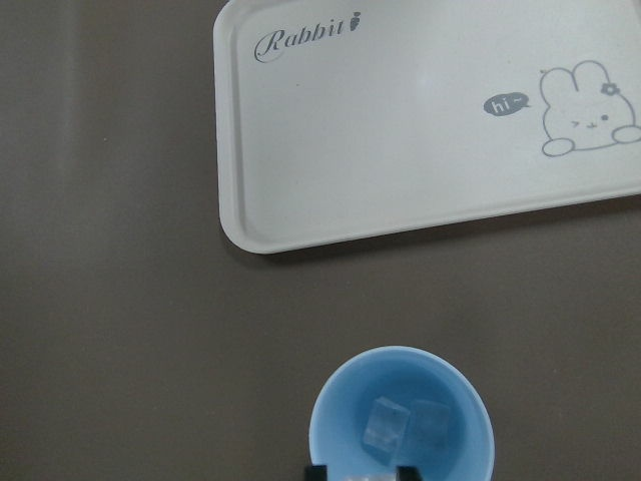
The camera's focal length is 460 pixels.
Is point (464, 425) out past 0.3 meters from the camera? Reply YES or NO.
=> NO
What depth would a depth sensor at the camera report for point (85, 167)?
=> 0.379 meters
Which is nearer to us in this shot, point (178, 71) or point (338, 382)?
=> Point (338, 382)
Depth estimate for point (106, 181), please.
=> 0.371 meters
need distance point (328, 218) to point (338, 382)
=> 0.127 meters
